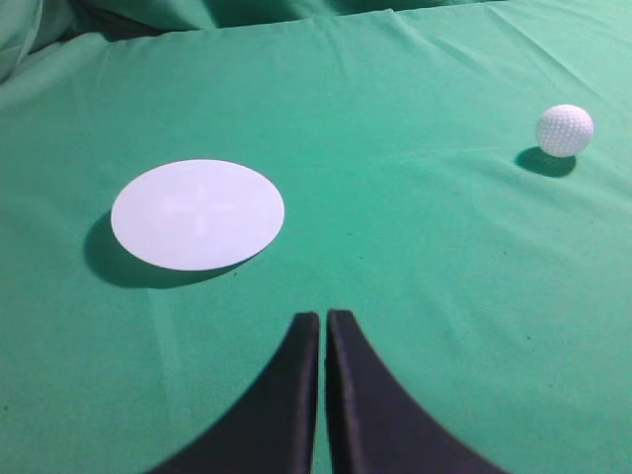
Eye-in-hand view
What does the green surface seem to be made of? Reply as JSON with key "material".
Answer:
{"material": "fabric"}
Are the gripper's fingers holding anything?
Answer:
no, they're empty
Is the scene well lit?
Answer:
Yes, the scene is bright enough to see the objects and their shadows clearly.
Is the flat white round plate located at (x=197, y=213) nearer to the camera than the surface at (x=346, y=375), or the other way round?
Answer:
The surface at (x=346, y=375) is the nearer one.
